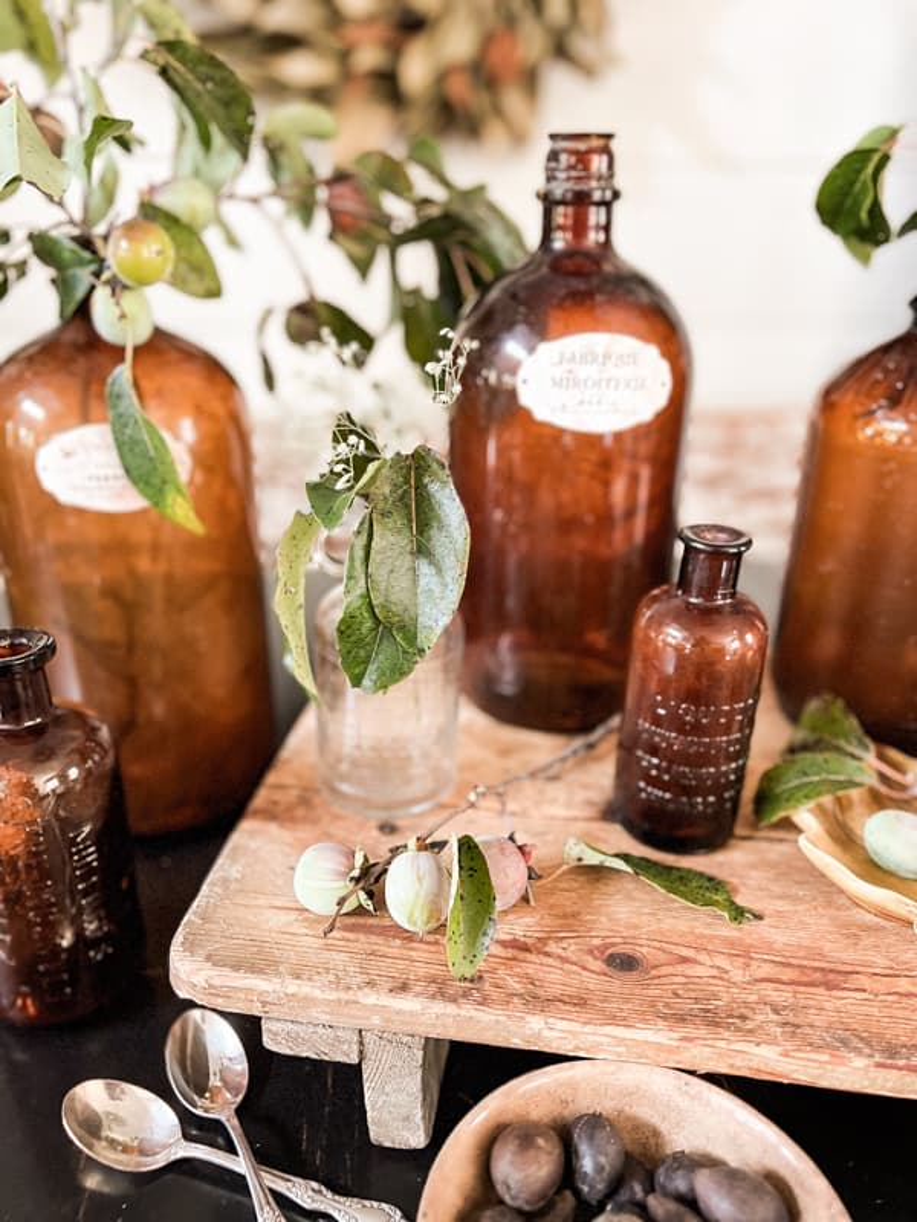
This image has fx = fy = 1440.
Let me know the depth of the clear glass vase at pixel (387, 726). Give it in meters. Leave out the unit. 0.632
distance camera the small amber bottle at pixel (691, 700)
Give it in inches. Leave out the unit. 21.8
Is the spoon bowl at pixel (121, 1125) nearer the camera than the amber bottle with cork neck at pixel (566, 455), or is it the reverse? spoon bowl
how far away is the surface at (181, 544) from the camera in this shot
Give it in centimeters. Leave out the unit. 61.3
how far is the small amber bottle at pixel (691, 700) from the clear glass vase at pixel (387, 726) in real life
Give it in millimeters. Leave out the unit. 145
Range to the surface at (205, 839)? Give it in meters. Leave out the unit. 0.665
